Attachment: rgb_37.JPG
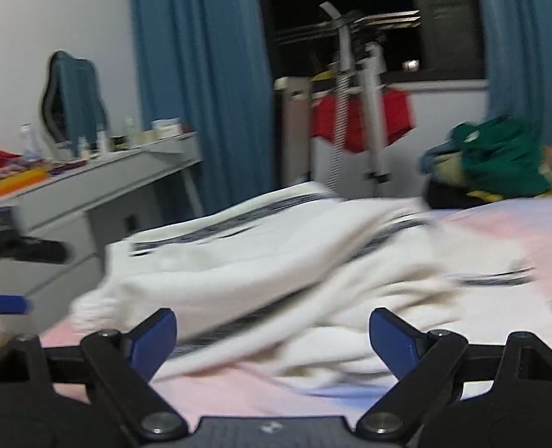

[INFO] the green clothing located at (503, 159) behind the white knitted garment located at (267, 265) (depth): 0.85m
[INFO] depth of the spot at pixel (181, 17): 1.91m
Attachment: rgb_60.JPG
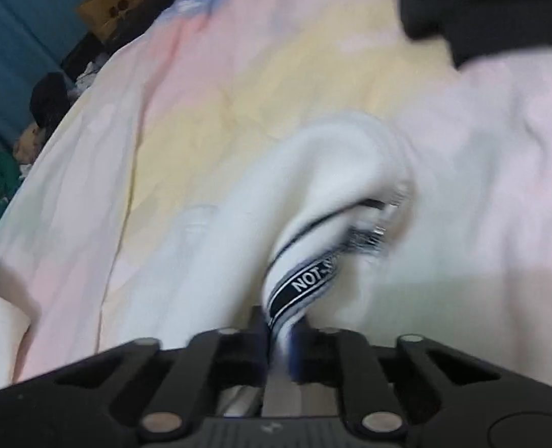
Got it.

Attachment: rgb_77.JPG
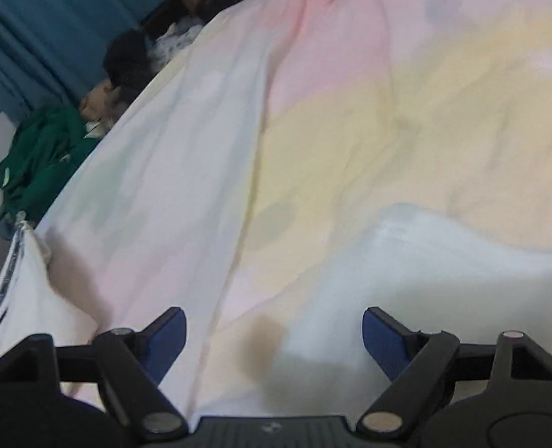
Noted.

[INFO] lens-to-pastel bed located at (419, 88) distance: 0.27m
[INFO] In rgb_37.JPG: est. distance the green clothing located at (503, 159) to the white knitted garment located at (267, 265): 1.24m
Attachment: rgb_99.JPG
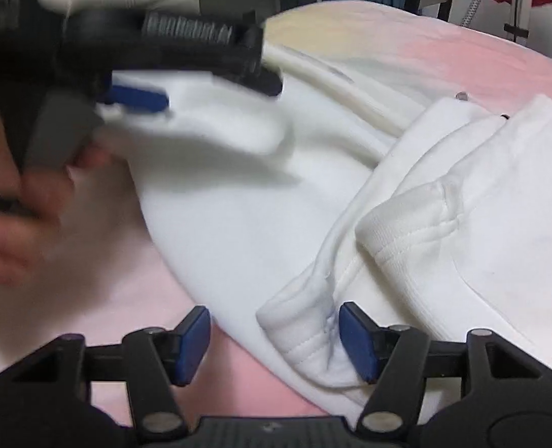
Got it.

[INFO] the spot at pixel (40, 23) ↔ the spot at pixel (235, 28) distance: 0.09m
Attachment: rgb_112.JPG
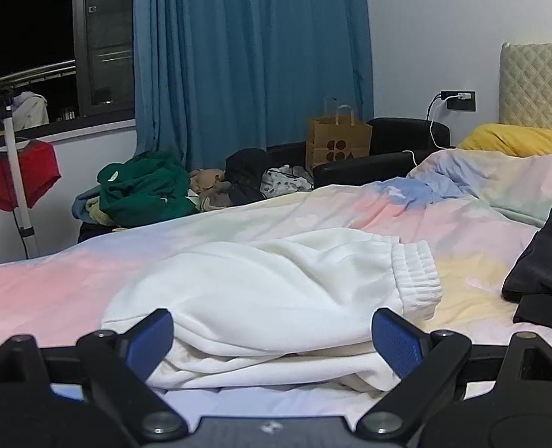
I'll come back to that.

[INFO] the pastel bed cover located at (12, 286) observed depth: 0.58m
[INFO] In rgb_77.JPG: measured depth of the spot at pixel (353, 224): 0.23m
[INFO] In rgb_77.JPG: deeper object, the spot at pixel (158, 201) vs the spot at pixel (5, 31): the spot at pixel (5, 31)
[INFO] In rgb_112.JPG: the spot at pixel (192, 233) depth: 0.75m
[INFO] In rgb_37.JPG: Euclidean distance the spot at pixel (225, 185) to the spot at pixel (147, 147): 0.58m
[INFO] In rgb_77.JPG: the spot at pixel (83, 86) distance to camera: 1.34m
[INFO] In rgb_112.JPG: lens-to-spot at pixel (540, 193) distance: 0.66m
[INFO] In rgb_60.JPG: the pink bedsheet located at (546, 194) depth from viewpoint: 0.16m
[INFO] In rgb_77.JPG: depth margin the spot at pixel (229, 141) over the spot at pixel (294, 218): 0.09m
